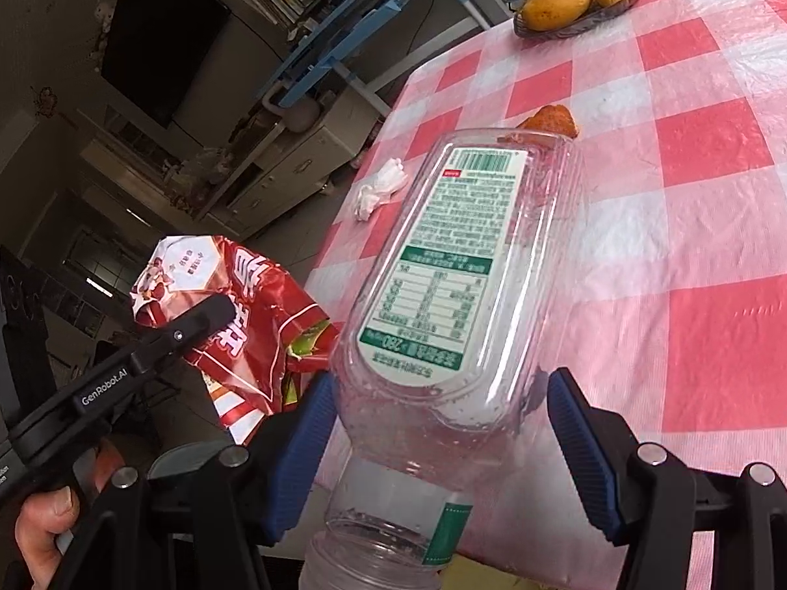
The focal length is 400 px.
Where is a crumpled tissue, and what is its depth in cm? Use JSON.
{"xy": [381, 186], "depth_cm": 31.9}
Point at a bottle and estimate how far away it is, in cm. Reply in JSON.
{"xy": [455, 297], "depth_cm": 11.8}
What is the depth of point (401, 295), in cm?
12.3
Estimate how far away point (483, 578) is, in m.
0.31
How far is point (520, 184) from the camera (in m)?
0.13
